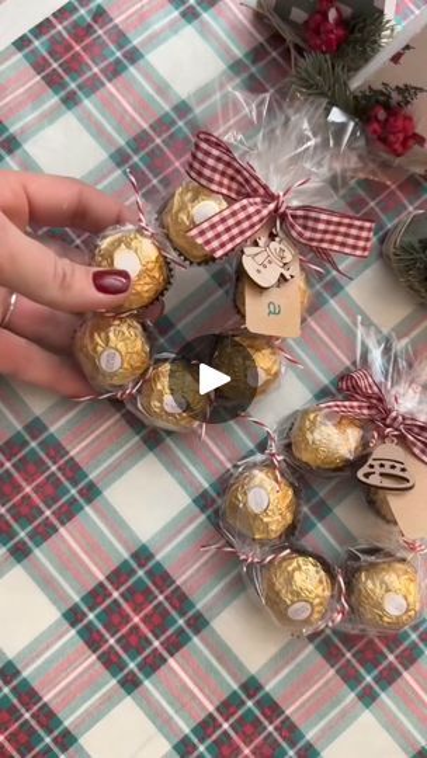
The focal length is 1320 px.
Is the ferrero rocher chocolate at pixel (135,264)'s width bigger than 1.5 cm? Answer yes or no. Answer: Yes.
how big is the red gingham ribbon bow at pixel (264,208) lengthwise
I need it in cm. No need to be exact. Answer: Around 8 cm.
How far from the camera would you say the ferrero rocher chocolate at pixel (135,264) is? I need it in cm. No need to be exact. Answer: Around 52 cm.
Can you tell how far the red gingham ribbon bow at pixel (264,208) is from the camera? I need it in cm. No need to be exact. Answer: Around 52 cm.
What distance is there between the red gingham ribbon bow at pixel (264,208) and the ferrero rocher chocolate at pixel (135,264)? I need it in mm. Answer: Around 56 mm.
